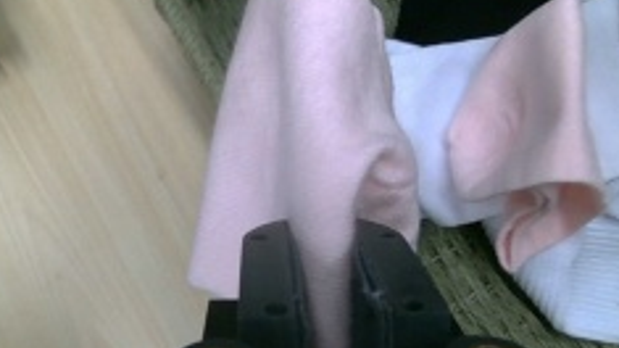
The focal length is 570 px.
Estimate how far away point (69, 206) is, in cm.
32.5
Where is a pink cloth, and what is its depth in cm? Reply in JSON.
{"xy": [312, 164], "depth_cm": 11.0}
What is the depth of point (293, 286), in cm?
8.8
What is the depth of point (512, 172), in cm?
21.8
